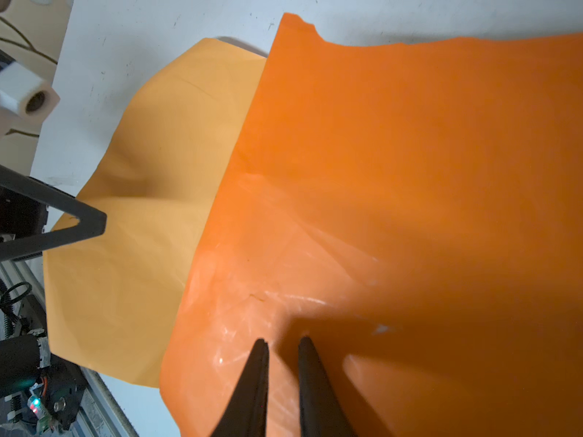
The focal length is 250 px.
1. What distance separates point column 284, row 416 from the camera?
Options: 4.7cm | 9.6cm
9.6cm
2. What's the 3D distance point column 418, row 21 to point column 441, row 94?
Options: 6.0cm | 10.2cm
10.2cm
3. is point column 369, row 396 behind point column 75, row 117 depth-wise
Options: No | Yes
No
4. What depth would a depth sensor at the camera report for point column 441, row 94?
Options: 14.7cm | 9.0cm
9.0cm
